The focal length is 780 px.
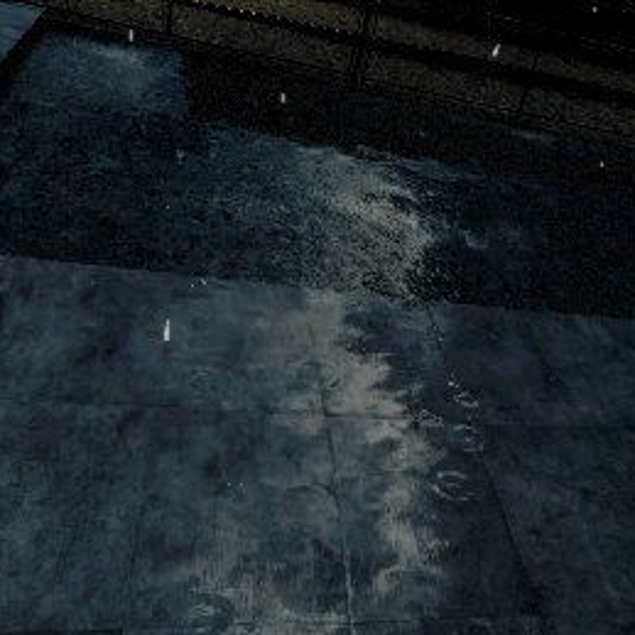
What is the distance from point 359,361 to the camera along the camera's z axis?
4.69 metres

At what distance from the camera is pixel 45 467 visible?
368 centimetres

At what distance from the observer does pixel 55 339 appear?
14.5ft

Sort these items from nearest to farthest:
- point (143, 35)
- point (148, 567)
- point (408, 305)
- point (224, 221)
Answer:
1. point (148, 567)
2. point (408, 305)
3. point (224, 221)
4. point (143, 35)

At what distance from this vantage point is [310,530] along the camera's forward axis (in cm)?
359

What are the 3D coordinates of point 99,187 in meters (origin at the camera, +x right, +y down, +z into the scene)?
(-1.67, -1.03, 6.67)

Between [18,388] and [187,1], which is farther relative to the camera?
[187,1]

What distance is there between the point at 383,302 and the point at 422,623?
8.03 feet

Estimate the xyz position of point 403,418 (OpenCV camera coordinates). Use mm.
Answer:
(506, 563, 4333)

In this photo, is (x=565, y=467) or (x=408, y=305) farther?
(x=408, y=305)

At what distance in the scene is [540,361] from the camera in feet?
16.5

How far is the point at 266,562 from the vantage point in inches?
134

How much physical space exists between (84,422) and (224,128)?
442 centimetres

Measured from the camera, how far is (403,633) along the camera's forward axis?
126 inches

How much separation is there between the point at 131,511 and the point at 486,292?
383 centimetres

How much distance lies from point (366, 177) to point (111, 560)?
4.94m

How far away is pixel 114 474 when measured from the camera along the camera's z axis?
370cm

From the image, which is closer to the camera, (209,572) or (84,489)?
(209,572)

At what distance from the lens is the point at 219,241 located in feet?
20.8

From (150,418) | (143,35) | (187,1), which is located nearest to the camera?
(150,418)

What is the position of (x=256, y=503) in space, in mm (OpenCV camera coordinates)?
(-248, 857, 3677)

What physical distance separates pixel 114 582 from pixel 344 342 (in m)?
2.06

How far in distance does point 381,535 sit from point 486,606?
1.89 feet
